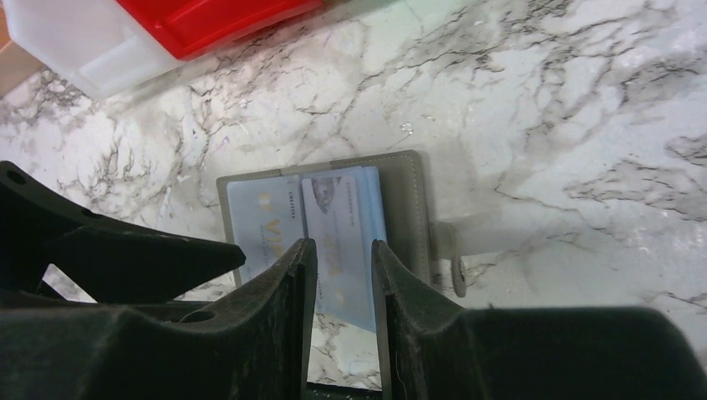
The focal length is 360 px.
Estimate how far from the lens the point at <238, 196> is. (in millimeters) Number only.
258
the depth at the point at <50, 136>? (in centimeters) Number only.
42.6
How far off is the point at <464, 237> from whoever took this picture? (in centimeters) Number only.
19.8
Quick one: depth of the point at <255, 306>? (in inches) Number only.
3.1
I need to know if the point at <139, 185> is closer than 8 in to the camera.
no
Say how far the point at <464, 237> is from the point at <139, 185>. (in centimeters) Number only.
30.9
